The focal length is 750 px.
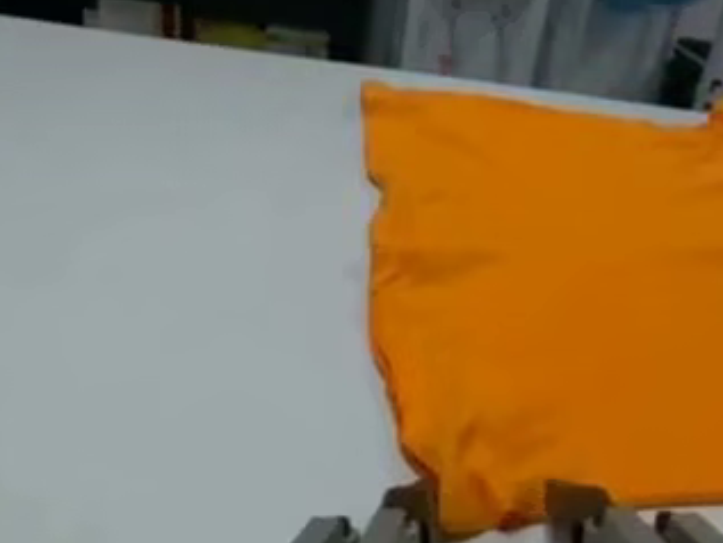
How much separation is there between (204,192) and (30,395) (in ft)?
0.572

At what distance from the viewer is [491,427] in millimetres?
255

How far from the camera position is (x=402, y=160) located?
0.472 metres

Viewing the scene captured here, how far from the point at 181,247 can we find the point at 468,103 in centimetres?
29.5

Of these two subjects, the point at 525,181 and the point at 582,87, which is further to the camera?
the point at 582,87

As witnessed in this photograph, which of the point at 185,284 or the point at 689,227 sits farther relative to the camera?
the point at 689,227

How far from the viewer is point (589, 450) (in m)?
0.251

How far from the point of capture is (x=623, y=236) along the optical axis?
41.3 cm

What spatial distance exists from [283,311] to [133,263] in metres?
0.072

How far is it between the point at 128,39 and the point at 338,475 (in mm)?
509

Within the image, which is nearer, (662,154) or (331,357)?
(331,357)

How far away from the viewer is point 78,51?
0.598m

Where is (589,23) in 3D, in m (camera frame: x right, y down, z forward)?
(0.590, -0.636, 1.927)

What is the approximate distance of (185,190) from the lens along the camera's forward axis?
407mm

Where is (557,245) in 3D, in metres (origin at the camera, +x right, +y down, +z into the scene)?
(0.105, -0.014, 0.394)

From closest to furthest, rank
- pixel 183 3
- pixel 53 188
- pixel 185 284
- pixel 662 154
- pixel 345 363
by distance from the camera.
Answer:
1. pixel 345 363
2. pixel 185 284
3. pixel 53 188
4. pixel 662 154
5. pixel 183 3

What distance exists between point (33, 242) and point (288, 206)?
121 millimetres

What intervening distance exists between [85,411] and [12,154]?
223mm

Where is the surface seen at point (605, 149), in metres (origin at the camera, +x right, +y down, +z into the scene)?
(0.178, -0.089, 0.538)

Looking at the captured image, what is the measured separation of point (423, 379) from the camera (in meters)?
0.275

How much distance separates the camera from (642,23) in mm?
1926

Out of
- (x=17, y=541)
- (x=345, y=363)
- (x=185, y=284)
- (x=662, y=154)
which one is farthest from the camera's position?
(x=662, y=154)

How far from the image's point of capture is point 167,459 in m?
0.234
